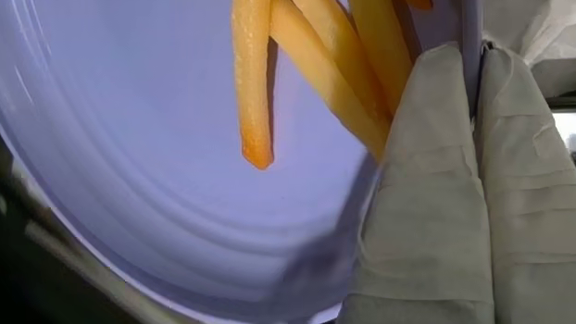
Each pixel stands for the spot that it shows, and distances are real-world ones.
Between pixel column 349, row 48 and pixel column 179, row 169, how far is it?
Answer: Roughly 3in
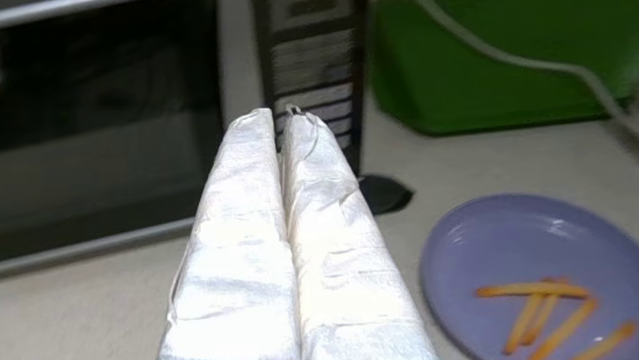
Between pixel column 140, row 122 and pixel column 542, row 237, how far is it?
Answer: Roughly 15in
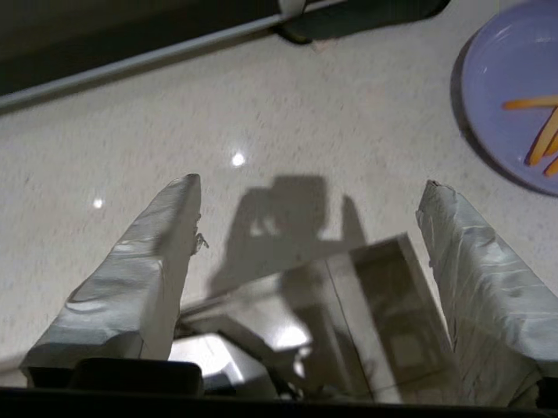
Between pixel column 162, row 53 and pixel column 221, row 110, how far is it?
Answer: Roughly 3in
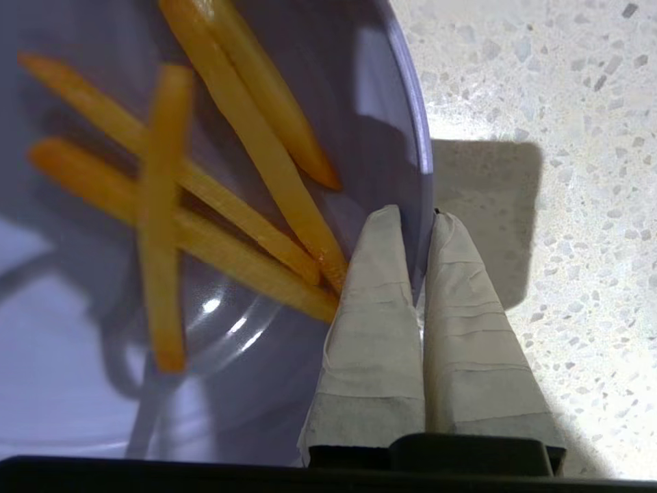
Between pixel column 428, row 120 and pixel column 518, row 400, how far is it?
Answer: Roughly 3in
